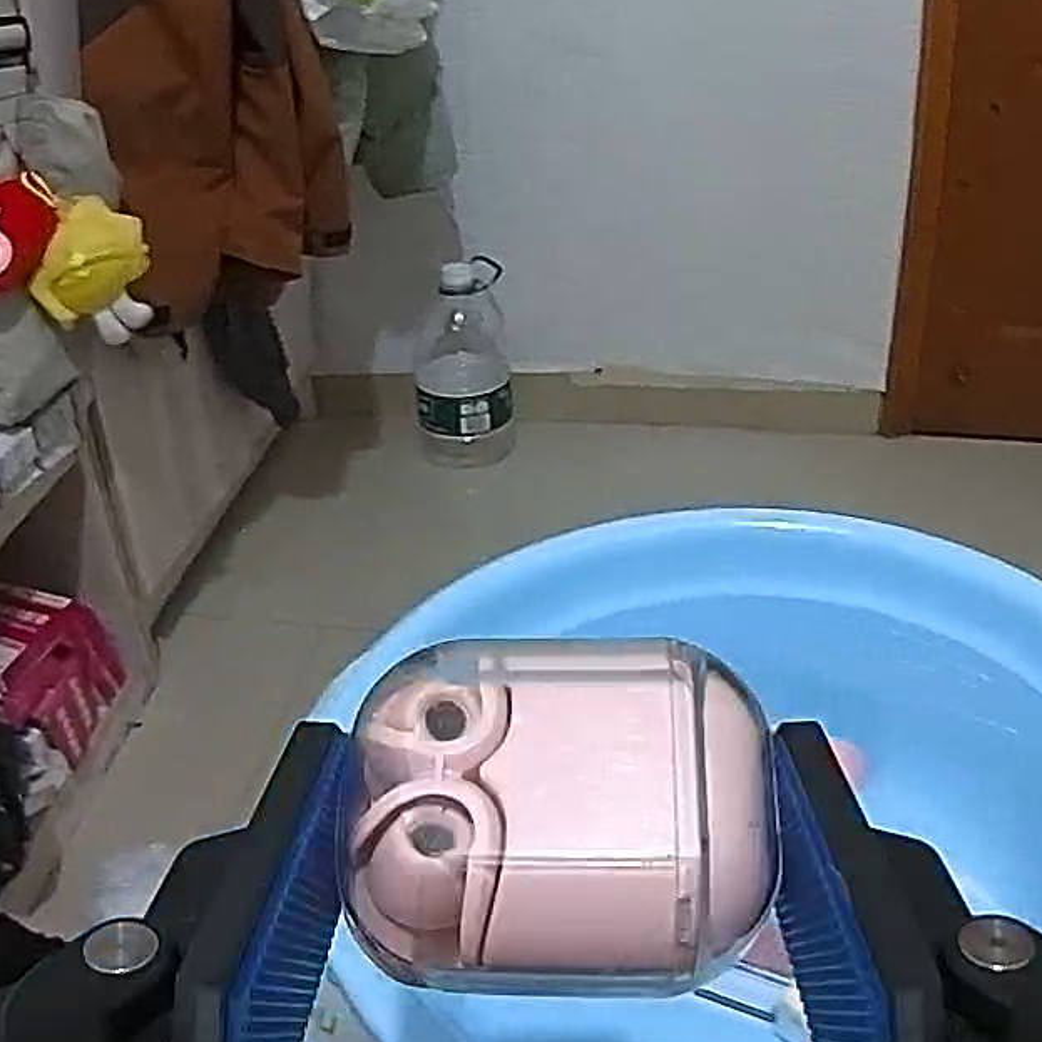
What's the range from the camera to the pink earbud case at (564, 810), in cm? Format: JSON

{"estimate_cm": 10.1}

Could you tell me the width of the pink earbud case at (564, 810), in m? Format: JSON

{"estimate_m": 0.044}

